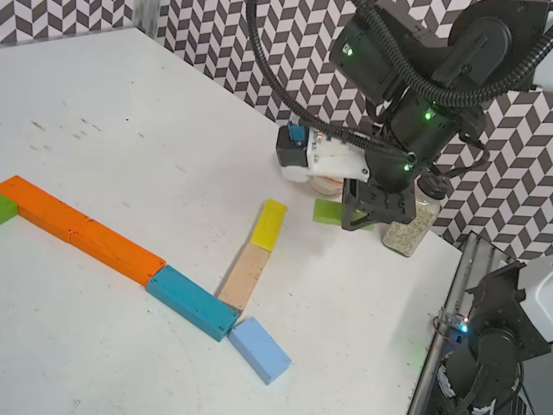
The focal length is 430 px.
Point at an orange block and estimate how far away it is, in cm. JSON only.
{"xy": [98, 241], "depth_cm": 43.0}
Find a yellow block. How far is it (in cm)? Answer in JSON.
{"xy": [265, 235], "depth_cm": 53.5}
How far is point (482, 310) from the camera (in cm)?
40.3
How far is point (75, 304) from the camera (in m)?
0.389
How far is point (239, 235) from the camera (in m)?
0.529
